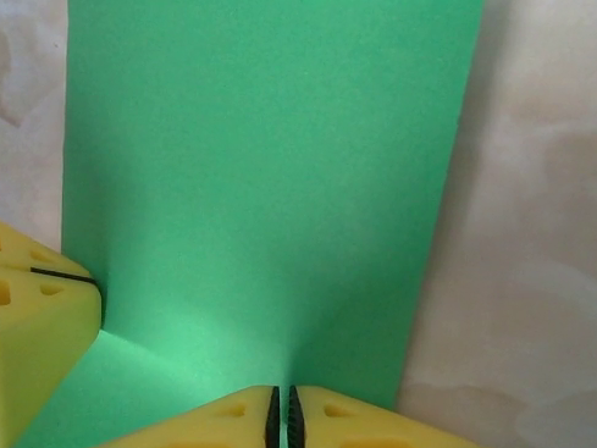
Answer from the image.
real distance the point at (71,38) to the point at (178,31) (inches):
1.4
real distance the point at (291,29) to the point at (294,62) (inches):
0.2
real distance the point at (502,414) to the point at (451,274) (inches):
0.9
